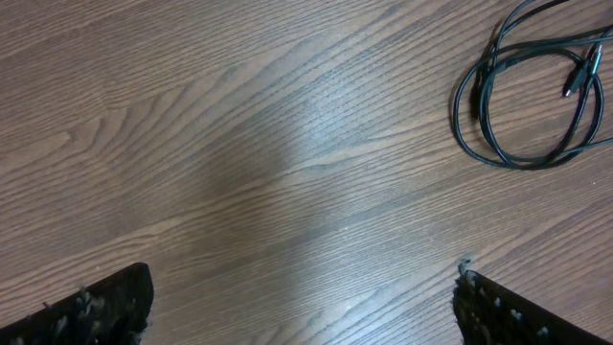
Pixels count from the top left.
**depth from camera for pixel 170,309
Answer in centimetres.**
34.4cm.

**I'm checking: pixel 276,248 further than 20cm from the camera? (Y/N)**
Y.

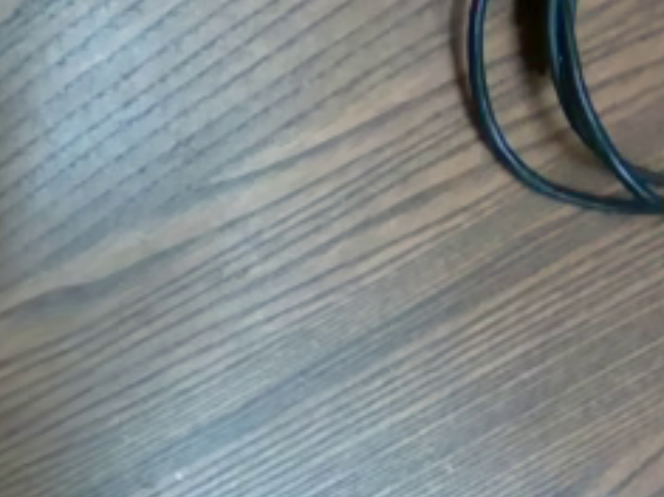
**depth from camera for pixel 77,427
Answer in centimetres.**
29.8cm.

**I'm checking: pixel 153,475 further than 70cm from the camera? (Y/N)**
N.

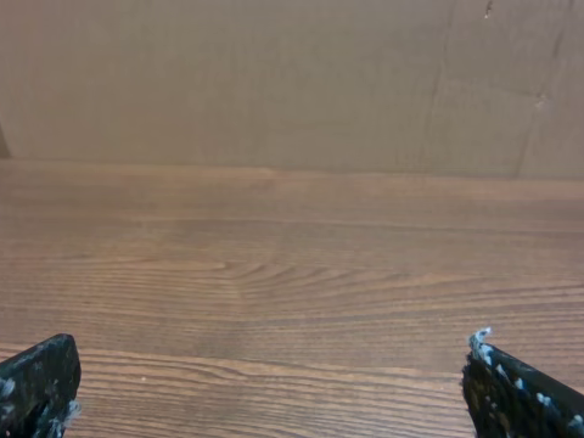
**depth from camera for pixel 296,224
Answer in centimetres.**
47.7cm.

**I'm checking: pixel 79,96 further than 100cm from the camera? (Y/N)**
N.

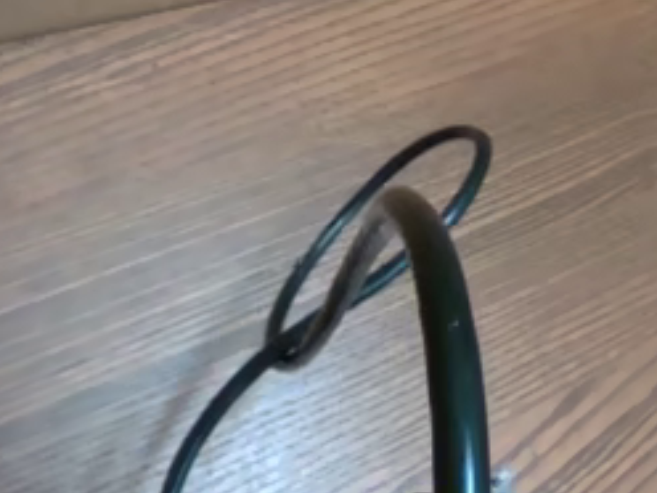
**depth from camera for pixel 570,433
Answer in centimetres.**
41.1cm.

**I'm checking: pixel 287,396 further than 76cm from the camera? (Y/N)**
N.

